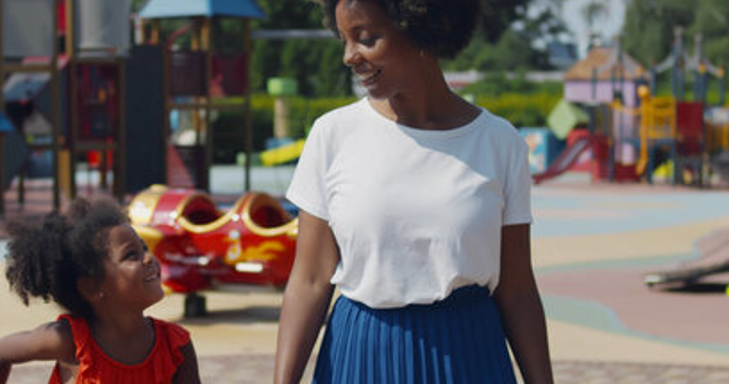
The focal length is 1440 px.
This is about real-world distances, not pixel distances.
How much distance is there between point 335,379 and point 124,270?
528 mm

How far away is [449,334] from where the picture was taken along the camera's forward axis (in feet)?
9.74

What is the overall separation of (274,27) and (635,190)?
126 ft

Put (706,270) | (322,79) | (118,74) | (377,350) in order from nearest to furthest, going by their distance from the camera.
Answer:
(377,350), (706,270), (118,74), (322,79)

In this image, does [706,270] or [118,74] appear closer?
[706,270]

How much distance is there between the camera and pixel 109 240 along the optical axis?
316 cm

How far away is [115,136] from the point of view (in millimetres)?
25808

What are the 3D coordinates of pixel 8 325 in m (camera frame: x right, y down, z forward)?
(-2.62, 0.99, 10.47)

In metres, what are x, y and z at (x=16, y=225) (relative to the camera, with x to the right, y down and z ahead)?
(-0.80, 0.08, 3.27)

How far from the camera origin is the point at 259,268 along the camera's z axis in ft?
34.0

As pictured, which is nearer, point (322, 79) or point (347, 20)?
point (347, 20)

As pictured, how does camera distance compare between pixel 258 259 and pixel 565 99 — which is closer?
pixel 258 259

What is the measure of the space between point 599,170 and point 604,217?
14.5 meters

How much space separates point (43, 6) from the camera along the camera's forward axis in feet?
74.3

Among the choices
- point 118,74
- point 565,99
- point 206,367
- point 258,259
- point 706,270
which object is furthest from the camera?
point 565,99

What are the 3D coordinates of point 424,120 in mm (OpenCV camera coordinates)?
(125, -149, 3027)

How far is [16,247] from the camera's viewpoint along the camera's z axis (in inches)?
126

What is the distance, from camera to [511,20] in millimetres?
78907

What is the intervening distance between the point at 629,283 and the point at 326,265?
1104 centimetres

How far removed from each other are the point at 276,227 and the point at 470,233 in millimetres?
8081

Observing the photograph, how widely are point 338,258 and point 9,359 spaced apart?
2.55ft

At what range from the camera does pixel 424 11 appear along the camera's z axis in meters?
2.96

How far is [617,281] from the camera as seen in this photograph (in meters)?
13.9
